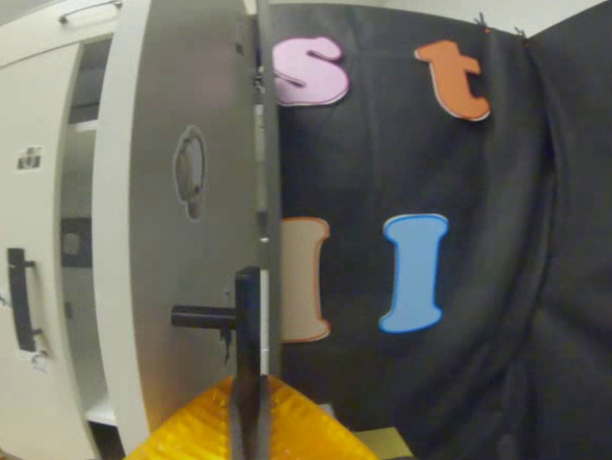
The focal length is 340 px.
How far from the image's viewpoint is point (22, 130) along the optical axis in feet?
0.882

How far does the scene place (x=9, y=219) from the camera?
0.893 feet

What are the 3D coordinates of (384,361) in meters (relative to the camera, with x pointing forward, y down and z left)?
(0.712, 0.344, -0.197)

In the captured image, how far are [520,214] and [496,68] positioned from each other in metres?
0.423

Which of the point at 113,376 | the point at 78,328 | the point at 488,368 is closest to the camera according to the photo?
the point at 113,376

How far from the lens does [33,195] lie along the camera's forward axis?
285mm

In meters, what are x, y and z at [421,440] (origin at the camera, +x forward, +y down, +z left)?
(0.733, 0.667, -0.369)

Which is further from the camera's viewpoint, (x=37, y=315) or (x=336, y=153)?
(x=336, y=153)

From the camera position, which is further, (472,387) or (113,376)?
(472,387)

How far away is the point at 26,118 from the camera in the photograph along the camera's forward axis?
0.269 metres

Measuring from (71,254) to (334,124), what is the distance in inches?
25.31

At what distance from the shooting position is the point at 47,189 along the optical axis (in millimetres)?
293

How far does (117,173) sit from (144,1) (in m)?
0.102

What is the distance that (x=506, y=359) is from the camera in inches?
26.89

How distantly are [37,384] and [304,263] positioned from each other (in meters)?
0.553

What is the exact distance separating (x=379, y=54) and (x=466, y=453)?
1283 mm

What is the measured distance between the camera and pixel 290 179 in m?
0.688

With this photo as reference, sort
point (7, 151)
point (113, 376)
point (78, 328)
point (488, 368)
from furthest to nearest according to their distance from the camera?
point (488, 368) > point (78, 328) > point (7, 151) > point (113, 376)

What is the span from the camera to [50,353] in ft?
0.960

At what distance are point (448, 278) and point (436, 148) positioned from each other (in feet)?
1.050

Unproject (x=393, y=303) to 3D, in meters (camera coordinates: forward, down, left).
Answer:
(0.698, 0.178, -0.196)

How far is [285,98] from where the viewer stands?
2.247ft
